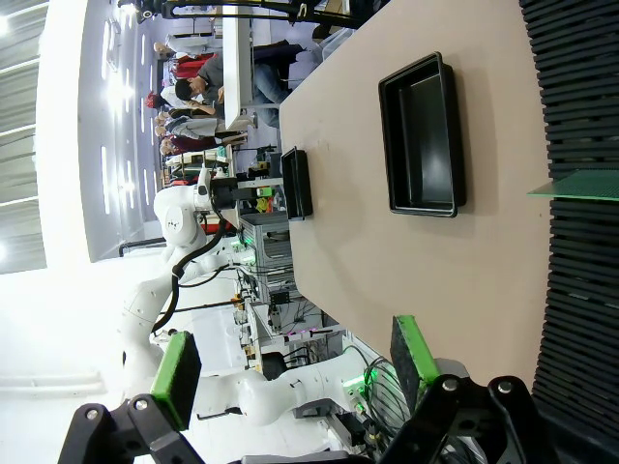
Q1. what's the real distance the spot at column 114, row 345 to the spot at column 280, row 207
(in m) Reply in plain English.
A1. roughly 2.63 m

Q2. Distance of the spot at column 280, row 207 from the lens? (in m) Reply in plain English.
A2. Somewhere near 4.14 m.

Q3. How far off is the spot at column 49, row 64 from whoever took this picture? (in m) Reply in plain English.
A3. About 2.84 m from the camera.

